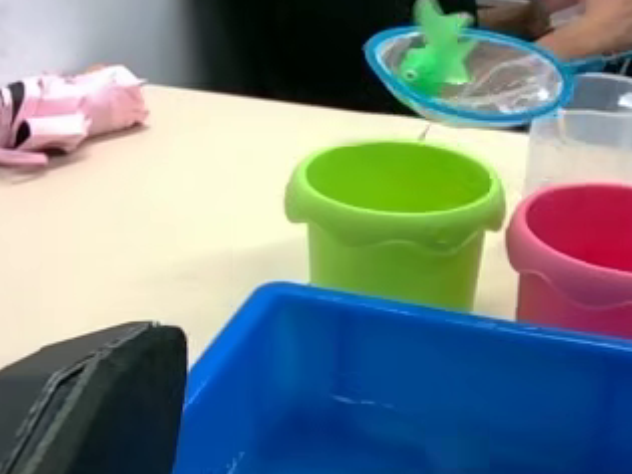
Estimate how far from the lens the cup at <596, 131> is. Give it in m. Roughly is fine. Format: JSON
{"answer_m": 0.51}

Please determine how far apart the cup at <596, 131> and the spot at <442, 324> are. Give it in m. Roughly is fine. Format: JSON
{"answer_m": 0.26}

closest to cam between the spot at <354, 171> and the spot at <550, 322>? Format: JSON
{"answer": "spot at <550, 322>"}

camera to the spot at <396, 312> distance pls
Give it in m. Roughly is fine. Format: JSON
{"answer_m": 0.33}

